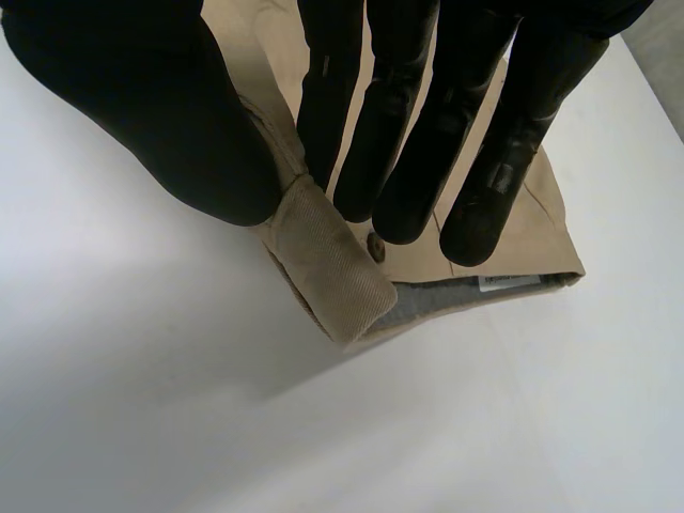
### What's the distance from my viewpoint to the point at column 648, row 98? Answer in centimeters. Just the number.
64.4

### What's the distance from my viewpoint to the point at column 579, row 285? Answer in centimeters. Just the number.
40.9

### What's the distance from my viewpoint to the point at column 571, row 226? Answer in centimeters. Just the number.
43.7

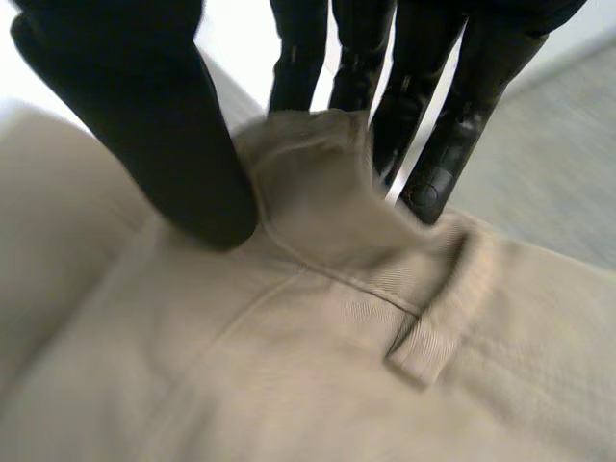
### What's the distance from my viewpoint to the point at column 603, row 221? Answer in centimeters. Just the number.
59.2

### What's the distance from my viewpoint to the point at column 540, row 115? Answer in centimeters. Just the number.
73.9

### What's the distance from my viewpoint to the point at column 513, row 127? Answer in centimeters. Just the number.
76.7

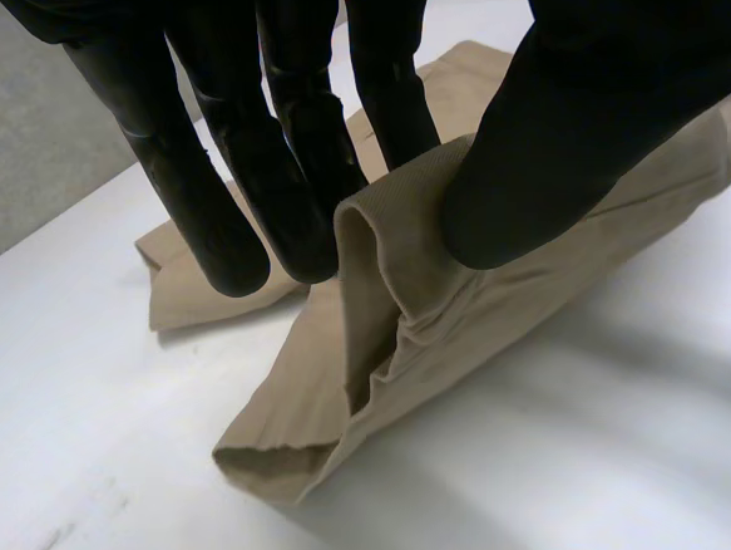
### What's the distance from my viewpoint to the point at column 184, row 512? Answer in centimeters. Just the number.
32.3

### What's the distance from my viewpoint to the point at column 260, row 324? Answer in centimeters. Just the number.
43.1

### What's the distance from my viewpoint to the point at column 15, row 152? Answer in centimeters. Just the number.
70.9

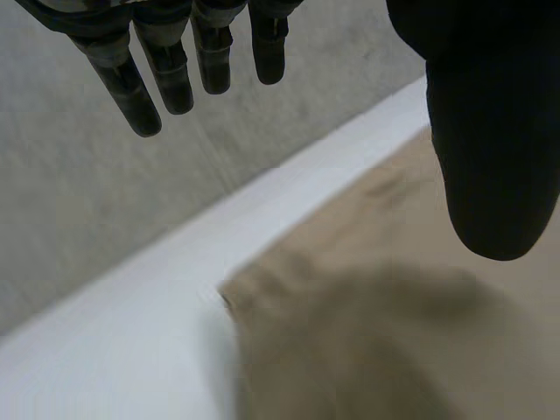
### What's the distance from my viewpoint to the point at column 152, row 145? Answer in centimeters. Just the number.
59.6

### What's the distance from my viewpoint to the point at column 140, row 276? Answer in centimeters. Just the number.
50.8

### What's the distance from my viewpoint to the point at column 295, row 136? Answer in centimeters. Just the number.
71.0

